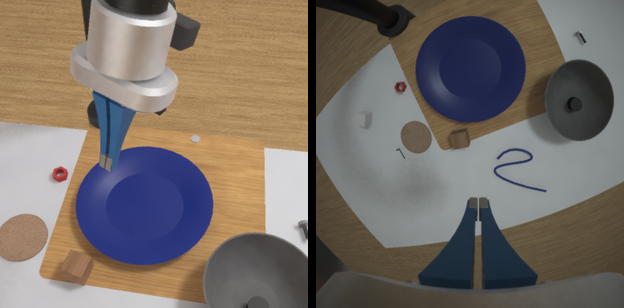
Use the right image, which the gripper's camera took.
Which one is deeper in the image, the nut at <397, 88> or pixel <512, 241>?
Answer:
pixel <512, 241>
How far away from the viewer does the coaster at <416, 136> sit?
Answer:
0.438 metres
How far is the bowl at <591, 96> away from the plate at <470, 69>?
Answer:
0.295 metres
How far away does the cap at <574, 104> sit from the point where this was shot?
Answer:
0.335 metres
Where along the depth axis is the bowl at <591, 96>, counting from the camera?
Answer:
0.329 metres
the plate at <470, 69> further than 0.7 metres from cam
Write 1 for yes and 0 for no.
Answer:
0
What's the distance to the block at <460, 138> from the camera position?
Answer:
0.390 metres
